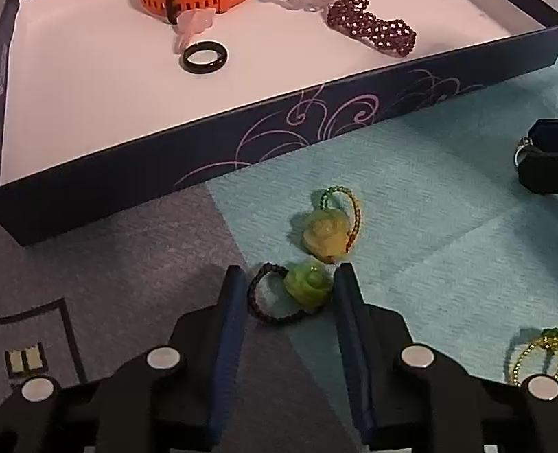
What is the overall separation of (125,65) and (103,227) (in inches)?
3.77

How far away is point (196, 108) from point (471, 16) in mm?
191

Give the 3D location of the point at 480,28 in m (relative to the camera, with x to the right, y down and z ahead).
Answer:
(0.128, -0.121, 0.223)

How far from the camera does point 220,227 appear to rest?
0.481 feet

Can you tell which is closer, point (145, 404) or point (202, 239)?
point (145, 404)

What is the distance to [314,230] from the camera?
5.42 inches

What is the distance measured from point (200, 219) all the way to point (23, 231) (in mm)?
66

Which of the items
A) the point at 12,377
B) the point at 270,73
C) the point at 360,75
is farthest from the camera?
the point at 270,73

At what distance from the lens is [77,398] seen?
0.255 ft

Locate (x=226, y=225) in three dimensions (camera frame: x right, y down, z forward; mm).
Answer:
(-18, 0, 148)

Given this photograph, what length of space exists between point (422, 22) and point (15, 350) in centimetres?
26.1

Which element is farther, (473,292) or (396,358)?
(473,292)

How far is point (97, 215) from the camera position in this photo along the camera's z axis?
0.473 ft

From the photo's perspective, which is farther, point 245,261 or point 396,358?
point 245,261

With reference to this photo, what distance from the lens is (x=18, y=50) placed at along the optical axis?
197mm

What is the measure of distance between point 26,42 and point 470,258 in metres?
0.265

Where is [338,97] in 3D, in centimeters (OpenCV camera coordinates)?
(2.2, -4.7, 14.8)

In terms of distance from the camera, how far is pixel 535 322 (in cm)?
12.6

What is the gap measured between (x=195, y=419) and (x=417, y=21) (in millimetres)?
238

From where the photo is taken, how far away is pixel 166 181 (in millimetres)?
146

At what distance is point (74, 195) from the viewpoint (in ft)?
0.427

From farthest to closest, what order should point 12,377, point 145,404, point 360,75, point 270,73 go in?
point 270,73, point 360,75, point 12,377, point 145,404

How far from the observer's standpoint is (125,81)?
0.186 metres
